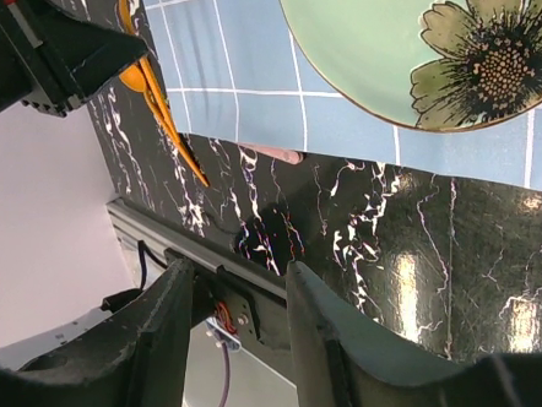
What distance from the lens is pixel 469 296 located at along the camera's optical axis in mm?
333

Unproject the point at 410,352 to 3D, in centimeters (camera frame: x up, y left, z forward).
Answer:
(-2.4, -2.3, 8.0)

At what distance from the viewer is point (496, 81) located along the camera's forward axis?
9.54 inches

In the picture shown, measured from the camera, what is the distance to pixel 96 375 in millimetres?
61

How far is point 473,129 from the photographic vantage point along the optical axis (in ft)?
0.825

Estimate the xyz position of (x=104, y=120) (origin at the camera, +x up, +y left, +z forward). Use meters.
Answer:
(0.121, 0.244, 0.692)

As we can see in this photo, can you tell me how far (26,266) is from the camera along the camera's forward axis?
2.573ft

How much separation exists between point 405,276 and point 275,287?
192mm

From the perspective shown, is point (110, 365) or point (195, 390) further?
point (195, 390)

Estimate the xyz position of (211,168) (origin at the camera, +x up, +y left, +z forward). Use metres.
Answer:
(0.038, 0.065, 0.518)

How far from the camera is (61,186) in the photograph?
0.787 metres

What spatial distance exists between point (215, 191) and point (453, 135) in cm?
30.0

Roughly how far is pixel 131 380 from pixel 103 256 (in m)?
0.864

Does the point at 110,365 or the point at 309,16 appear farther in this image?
the point at 309,16

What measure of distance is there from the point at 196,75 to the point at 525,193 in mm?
304

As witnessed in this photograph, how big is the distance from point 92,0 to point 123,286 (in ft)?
1.790

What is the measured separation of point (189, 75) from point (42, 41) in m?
0.179

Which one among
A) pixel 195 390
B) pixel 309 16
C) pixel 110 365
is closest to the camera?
pixel 110 365

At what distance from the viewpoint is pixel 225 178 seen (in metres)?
0.507

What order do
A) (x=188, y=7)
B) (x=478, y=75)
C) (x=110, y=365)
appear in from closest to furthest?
(x=110, y=365), (x=478, y=75), (x=188, y=7)

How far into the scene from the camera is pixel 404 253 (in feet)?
1.185

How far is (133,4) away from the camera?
493 mm

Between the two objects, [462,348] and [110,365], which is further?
[462,348]
